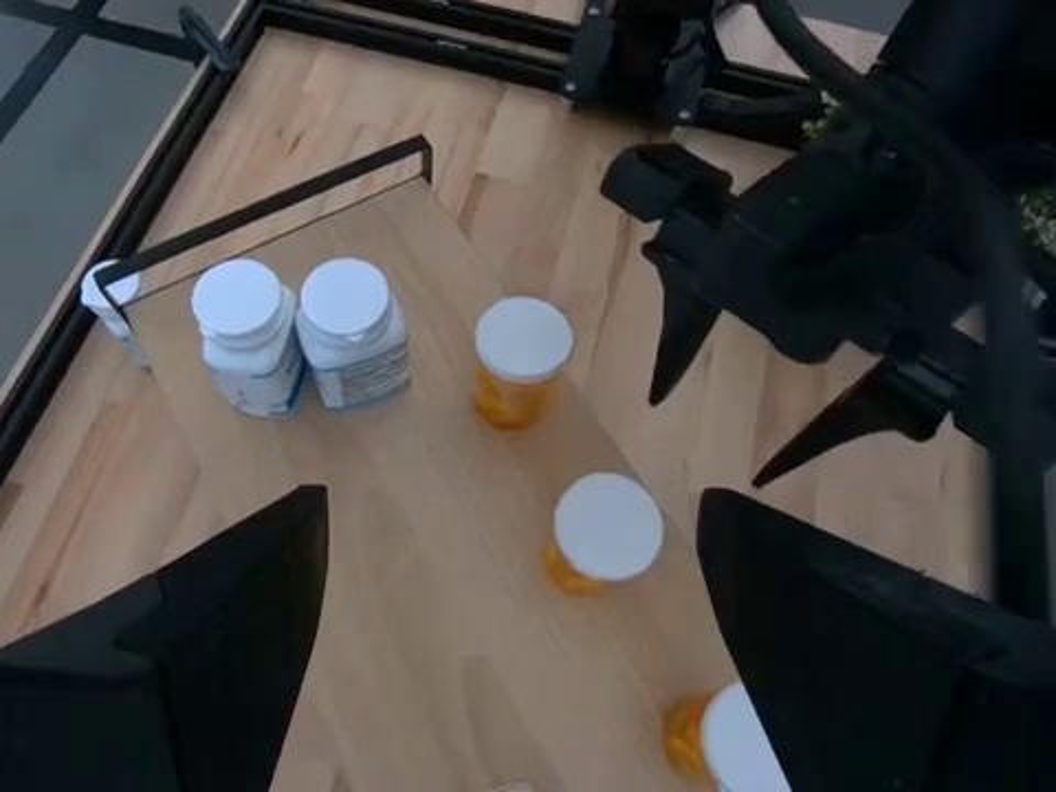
Split the photo with one vertical cut so the white bottle at (245,300) and the white cap at (606,509) land in different parts: is the white bottle at (245,300) in the left or right part?
Answer: Left
In an unmirrored copy of the camera image, which side of the white cap at (606,509) would the white bottle at (245,300) appear on: left or right?
Answer: Left
Treated as a south-up map, would the white bottle at (245,300) lie to the north of the white cap at (606,509)?
Answer: No
